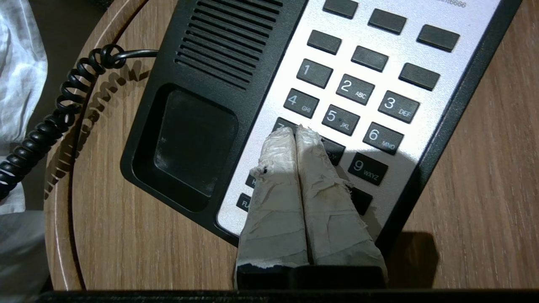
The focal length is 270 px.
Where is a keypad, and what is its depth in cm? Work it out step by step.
Pixel: (382, 138)
Endpoints: (367, 131), (398, 145)
Apparent size = √((398 − 367)² + (145 − 131)²) = 34 px
True size ≈ 1.5 cm
Depth = focal length × true size ÷ apparent size = 270 × 1.5 ÷ 34 = 11.9 cm
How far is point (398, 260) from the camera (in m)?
0.15
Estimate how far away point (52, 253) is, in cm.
20.0
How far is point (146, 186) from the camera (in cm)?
15.8
